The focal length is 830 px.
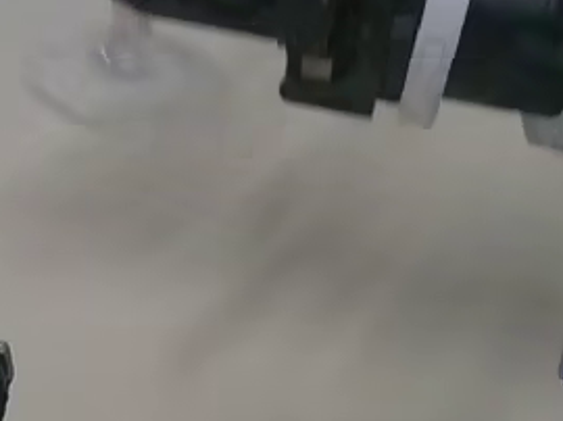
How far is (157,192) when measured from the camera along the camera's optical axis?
356mm

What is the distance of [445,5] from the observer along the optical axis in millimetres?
205

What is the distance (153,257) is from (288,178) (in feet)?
0.263

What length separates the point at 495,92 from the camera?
0.220 meters

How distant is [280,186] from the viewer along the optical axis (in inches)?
14.40

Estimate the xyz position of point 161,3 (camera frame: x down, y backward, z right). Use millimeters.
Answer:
(-57, -230, -33)

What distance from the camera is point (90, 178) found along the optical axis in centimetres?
36.2

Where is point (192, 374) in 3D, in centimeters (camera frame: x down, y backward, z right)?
(5.5, -26.9, -3.0)

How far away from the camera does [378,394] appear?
26.7 centimetres

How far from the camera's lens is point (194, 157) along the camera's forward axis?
1.250 feet

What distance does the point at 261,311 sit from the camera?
29.8 centimetres

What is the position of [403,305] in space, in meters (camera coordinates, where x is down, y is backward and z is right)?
(0.036, -0.306, 0.045)

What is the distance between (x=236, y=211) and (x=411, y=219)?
7.3 centimetres

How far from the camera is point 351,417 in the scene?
25.8 centimetres

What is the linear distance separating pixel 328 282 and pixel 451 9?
0.440 feet
